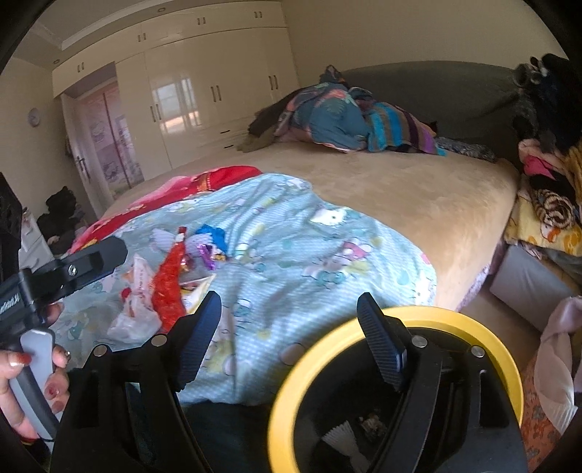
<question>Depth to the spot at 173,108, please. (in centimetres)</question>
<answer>213 centimetres</answer>
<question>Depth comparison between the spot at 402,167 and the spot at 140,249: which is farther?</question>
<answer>The spot at 402,167</answer>
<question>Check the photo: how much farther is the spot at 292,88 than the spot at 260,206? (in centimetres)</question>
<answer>210 centimetres</answer>
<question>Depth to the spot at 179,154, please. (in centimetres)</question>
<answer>245 centimetres</answer>
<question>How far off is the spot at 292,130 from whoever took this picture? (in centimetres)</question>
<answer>153 centimetres</answer>
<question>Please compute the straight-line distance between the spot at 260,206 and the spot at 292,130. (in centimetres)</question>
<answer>121 centimetres</answer>
